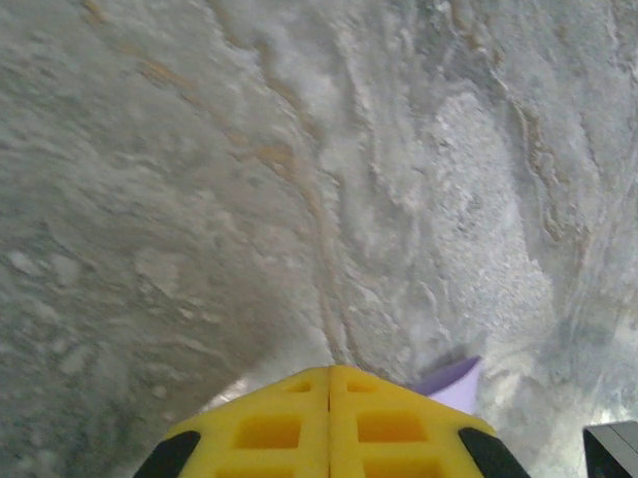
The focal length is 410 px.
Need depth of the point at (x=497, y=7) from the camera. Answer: around 0.129m
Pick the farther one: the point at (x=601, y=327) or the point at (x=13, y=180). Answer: the point at (x=601, y=327)
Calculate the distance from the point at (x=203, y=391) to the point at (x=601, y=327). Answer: around 0.299m
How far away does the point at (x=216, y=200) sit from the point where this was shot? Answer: around 0.083m
